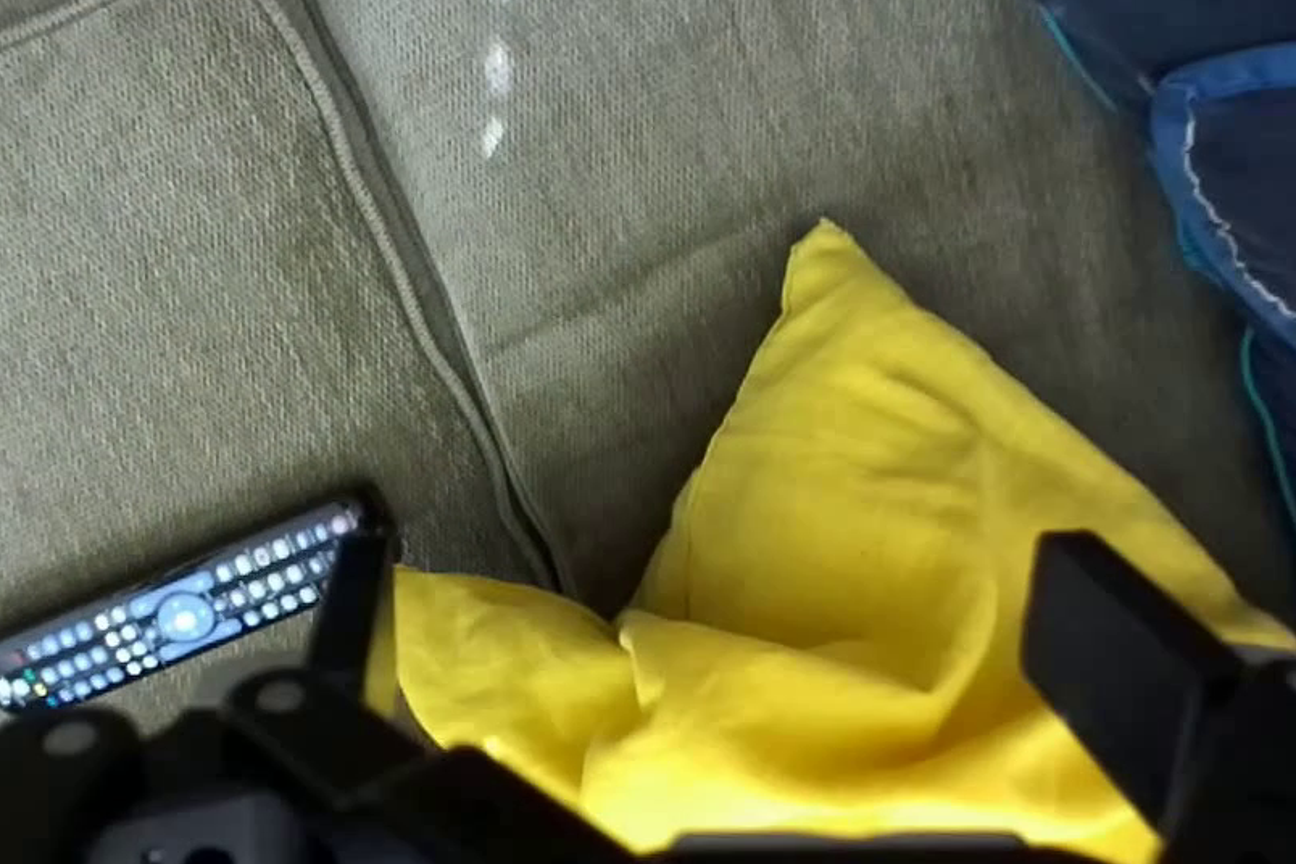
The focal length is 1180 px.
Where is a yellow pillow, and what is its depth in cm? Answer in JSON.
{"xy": [798, 697], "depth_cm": 39.5}
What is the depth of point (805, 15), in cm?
48.4
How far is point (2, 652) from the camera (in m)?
0.57
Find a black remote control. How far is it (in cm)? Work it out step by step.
Location: (239, 587)
Edges: (168, 569), (201, 652)
Span in the image = sqrt((201 - 168)^2 + (652 - 569)^2) = 89 px
Actual span ≈ 4.4 cm
Distance from the camera = focal length * actual span / span in the image = 1180 * 4.4 / 89 = 58.3 cm
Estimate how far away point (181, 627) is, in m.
0.57
